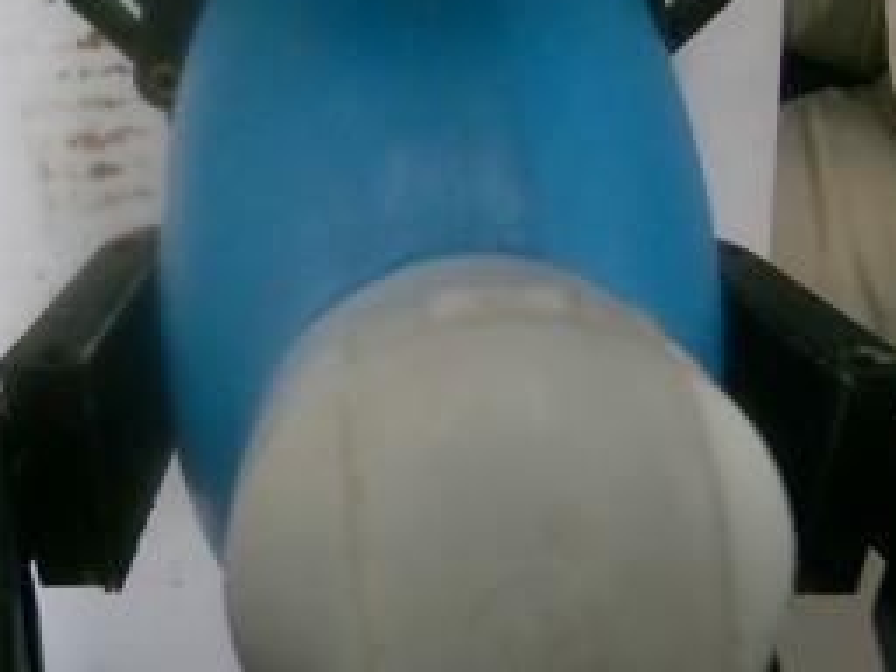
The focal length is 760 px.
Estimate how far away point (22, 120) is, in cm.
26.7
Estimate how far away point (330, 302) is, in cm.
6.6
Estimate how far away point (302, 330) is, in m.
0.07
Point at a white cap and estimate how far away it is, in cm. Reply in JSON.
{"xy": [509, 498], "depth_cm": 5.3}
